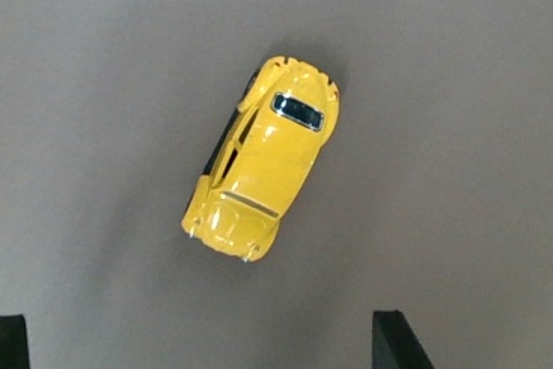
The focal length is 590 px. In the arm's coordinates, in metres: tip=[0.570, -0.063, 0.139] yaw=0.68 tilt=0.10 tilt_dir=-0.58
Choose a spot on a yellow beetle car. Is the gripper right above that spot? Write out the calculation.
Yellow beetle car: pixel (284, 121)
Where the gripper would land: (209, 165)
Offset right in the picture ≈ 0.037 m
Offset up in the picture ≈ 0.028 m
Picture right, in the arm's axes = (cos(yaw), sin(yaw)) = (cos(0.68), sin(0.68)) = (0.778, 0.629)
Picture up, in the arm's axes = (-sin(yaw), cos(yaw)) = (-0.629, 0.778)
Move = offset right · picture right + offset up · picture up = 0.037 · (0.778, 0.629) + 0.028 · (-0.629, 0.778) = (0.011, 0.045) m
Target = tip + move = (0.570, -0.063) + (0.011, 0.045) = (0.581, -0.018) m
Length of the move = √(0.011² + 0.045²) = 0.046 m
Lined up (within 0.02 m)? 0.046 ≥ 0.02, so no
